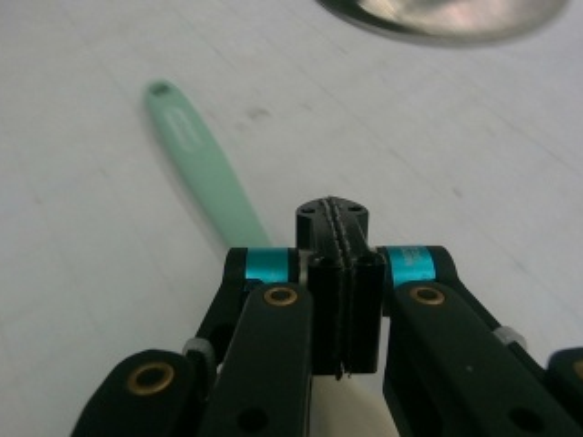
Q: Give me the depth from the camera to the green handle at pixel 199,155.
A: 148 mm
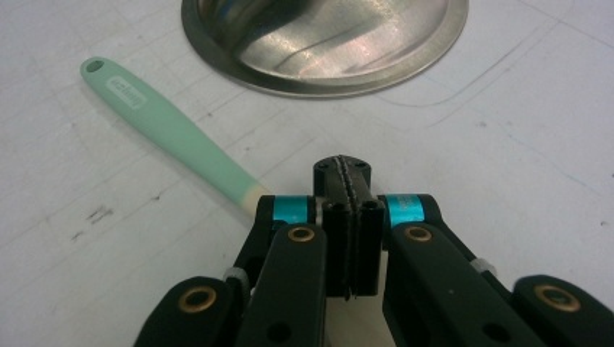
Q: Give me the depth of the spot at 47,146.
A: 127 mm
